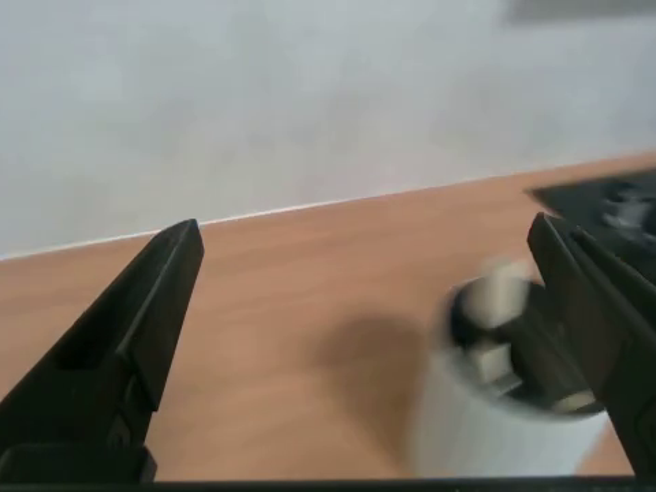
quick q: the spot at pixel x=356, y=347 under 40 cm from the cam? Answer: No.
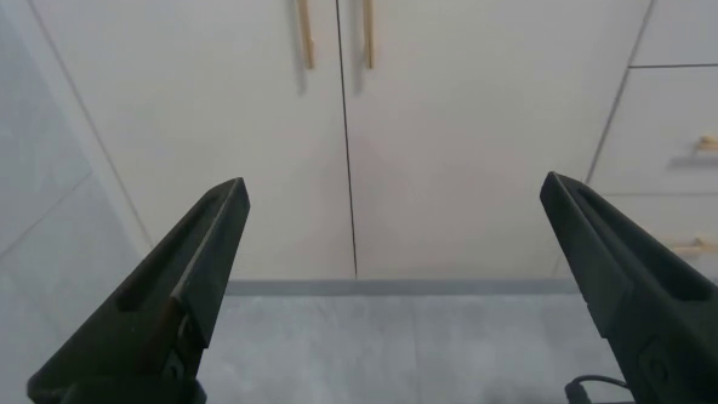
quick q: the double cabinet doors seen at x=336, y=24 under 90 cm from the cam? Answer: Yes.
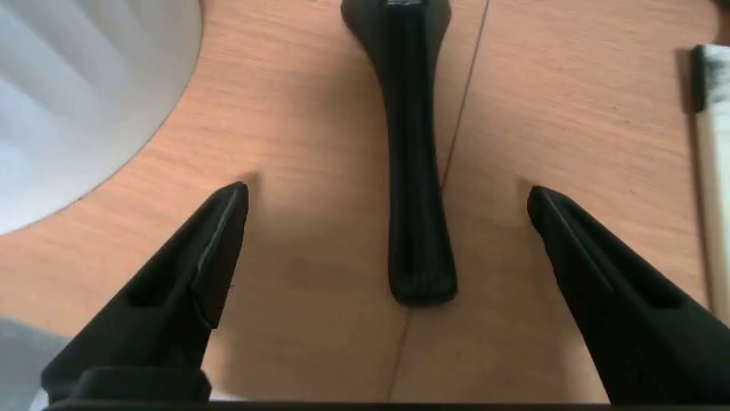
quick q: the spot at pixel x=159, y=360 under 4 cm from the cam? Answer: No.
